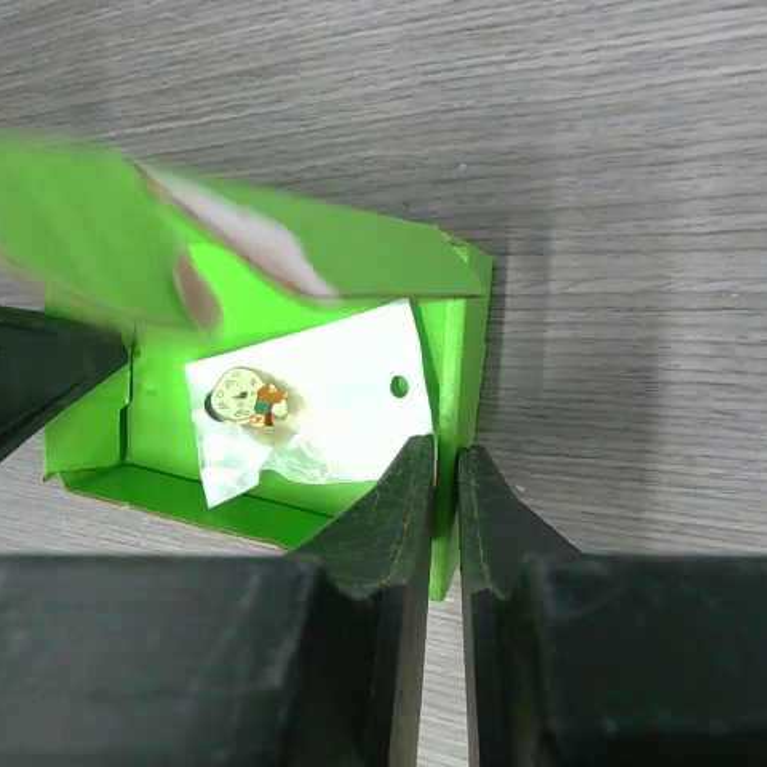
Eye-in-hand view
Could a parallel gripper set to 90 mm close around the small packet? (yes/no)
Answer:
Yes.
